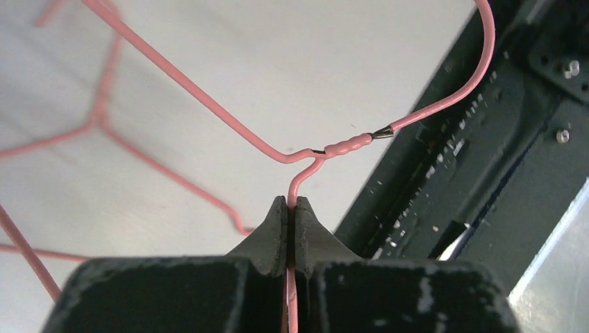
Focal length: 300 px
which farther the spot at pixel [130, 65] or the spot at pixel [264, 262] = The spot at pixel [130, 65].
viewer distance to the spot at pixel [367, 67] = 248 mm.
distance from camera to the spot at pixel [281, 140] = 251 mm.
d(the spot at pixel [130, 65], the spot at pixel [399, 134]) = 233 mm.
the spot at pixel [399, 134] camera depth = 254 mm.
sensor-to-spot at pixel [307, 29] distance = 244 mm.
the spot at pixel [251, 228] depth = 257 mm.
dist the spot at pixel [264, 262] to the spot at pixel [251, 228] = 189 mm.
